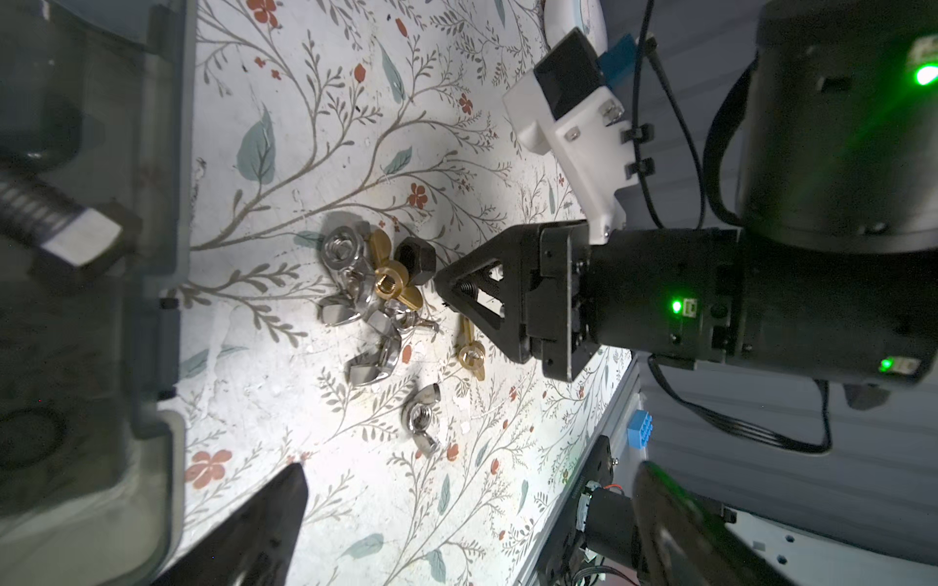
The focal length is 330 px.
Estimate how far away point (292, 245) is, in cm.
15.4
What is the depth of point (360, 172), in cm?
18.2
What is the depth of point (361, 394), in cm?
18.0
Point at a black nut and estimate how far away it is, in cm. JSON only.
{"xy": [415, 253], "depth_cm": 18.6}
